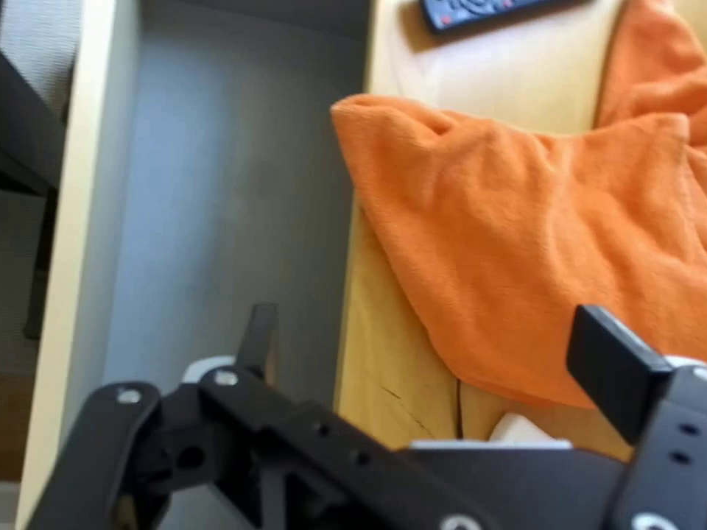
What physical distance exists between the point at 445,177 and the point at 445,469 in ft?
1.17

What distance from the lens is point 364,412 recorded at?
1.519ft

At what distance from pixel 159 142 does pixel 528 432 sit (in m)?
0.52

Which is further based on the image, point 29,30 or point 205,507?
point 29,30

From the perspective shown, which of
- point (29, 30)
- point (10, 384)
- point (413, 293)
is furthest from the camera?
point (10, 384)

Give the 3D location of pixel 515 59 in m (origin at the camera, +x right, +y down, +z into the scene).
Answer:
(0.147, -0.188, 0.506)

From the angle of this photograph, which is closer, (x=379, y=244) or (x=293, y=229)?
(x=379, y=244)

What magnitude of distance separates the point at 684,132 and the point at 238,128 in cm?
47.3

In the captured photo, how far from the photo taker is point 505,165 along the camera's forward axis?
1.392ft

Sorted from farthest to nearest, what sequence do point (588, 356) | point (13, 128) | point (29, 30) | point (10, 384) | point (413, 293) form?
point (10, 384)
point (29, 30)
point (13, 128)
point (413, 293)
point (588, 356)

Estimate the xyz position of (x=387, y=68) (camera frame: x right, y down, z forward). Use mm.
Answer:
(29, -171, 474)

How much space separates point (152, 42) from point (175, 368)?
1.322 feet

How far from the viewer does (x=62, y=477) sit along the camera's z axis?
83 mm

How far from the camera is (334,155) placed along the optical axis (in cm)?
70.8

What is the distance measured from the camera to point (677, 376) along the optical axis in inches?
4.78

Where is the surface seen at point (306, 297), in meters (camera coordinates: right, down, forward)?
(-0.061, 0.041, 0.695)

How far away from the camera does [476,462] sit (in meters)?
0.09

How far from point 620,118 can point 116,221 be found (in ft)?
1.71

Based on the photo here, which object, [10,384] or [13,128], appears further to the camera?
[10,384]

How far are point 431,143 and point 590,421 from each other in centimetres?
30.9

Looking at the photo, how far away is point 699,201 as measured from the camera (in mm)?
457

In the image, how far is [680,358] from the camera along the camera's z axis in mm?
437

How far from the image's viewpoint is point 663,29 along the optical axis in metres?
0.53
